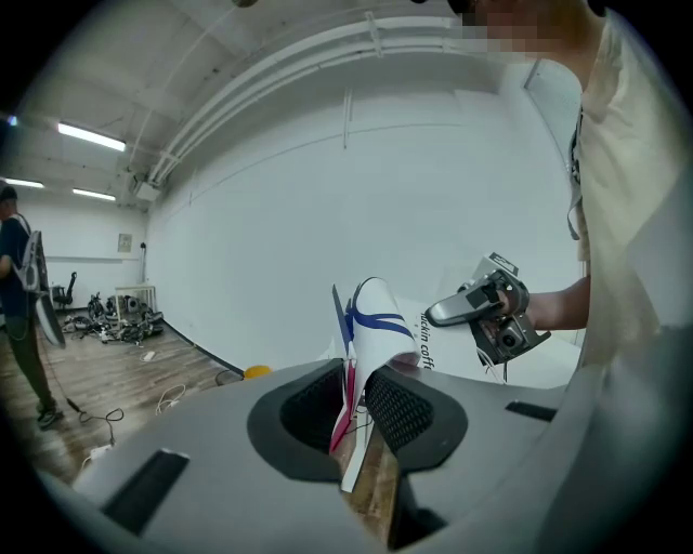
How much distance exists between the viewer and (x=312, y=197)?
1.13 metres

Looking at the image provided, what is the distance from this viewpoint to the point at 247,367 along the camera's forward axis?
4.484 ft

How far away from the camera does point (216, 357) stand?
60.53 inches

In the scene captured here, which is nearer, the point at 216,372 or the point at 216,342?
the point at 216,372

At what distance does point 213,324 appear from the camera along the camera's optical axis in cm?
152.7

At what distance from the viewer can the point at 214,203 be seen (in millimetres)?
1521

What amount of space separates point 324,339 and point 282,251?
2.409 feet

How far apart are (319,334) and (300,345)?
0.684ft

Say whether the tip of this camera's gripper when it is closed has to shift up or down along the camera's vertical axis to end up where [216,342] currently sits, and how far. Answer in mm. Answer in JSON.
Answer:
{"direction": "down", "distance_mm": 738}

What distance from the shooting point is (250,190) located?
1.33 m

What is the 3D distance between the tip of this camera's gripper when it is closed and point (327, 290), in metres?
1.00

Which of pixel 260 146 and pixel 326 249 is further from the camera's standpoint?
pixel 260 146

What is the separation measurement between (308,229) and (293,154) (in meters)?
0.75

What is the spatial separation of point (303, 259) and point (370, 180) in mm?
718

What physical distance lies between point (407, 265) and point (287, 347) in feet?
3.60

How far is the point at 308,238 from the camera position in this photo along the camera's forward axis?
113.8 centimetres

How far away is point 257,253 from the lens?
128.9 cm

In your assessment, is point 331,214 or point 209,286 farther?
point 209,286

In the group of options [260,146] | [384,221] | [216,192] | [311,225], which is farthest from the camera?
[216,192]

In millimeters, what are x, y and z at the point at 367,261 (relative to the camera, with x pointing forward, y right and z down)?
(1015, 88, -90)

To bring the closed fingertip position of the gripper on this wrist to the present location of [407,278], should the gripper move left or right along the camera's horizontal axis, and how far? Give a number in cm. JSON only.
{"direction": "right", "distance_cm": 31.3}

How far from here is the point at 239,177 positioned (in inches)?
54.70

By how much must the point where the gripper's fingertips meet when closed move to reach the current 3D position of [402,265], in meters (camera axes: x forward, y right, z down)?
(0.844, 0.282, -0.114)

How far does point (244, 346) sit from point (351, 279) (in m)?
1.30

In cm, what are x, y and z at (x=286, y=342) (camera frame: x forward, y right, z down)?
(120.7, -53.7, 53.6)

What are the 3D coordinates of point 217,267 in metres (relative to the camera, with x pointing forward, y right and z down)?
(1.480, -1.479, -0.087)

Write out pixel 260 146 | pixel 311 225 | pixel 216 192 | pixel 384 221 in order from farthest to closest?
pixel 216 192 → pixel 260 146 → pixel 311 225 → pixel 384 221
